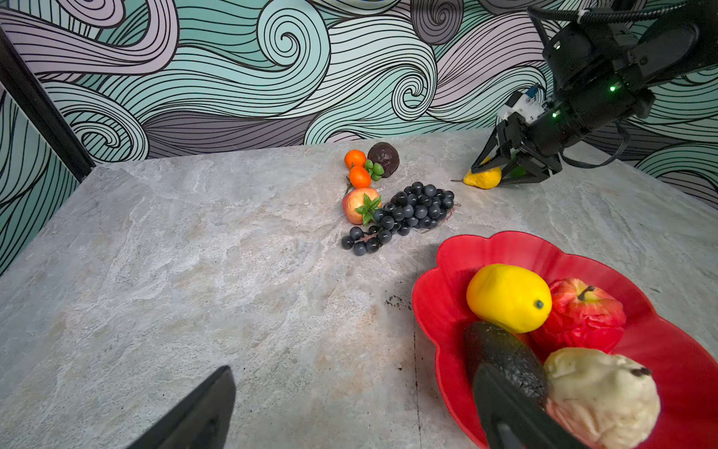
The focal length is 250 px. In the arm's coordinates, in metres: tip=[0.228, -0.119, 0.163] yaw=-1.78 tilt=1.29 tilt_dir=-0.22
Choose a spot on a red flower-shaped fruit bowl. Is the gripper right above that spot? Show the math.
Red flower-shaped fruit bowl: pixel (447, 311)
Spot straight below the gripper: below the image
Error right in the image ≈ 0.111 m
Error up in the image ≈ 0.113 m
Image right, in the arm's axes = (cos(yaw), sin(yaw)) = (cos(-1.78), sin(-1.78)) = (-0.208, -0.978)
Image up, in the arm's axes = (-sin(yaw), cos(yaw)) = (0.978, -0.208)
Move = error right · image right + error up · image up = 0.111 · (-0.208, -0.978) + 0.113 · (0.978, -0.208) = (0.087, -0.132) m
New position = tip + move = (0.228, -0.119) + (0.087, -0.132) = (0.315, -0.251) m
Length of the move = √(0.087² + (-0.132)²) = 0.158 m
Lined up (within 0.02 m)? 0.158 ≥ 0.02, so no
